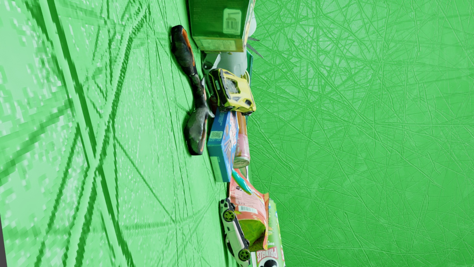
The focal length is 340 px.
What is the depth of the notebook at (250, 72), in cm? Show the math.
Opposite edges: (249, 51), (247, 123)
True size across the view ≈ 18.8 cm
Size in the image = √((249 - 247)² + (123 - 51)²) = 72 px
Distance from the camera = focal length · true size / size in the image = 340 · 18.8 / 72 = 88.8 cm
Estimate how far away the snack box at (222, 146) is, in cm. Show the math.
Opposite edges: (226, 111), (217, 182)
True size across the view ≈ 12.7 cm
Size in the image = √((226 - 217)² + (182 - 111)²) = 72 px
Distance from the camera = focal length · true size / size in the image = 340 · 12.7 / 72 = 60.0 cm
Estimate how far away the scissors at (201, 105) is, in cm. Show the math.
Opposite edges: (180, 25), (200, 155)
True size across the view ≈ 17.6 cm
Size in the image = √((200 - 180)² + (155 - 25)²) = 132 px
Distance from the camera = focal length · true size / size in the image = 340 · 17.6 / 132 = 45.3 cm
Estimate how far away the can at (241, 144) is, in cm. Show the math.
Opposite edges: (240, 112), (236, 168)
True size across the view ≈ 13.2 cm
Size in the image = √((240 - 236)² + (168 - 112)²) = 56 px
Distance from the camera = focal length · true size / size in the image = 340 · 13.2 / 56 = 80.1 cm
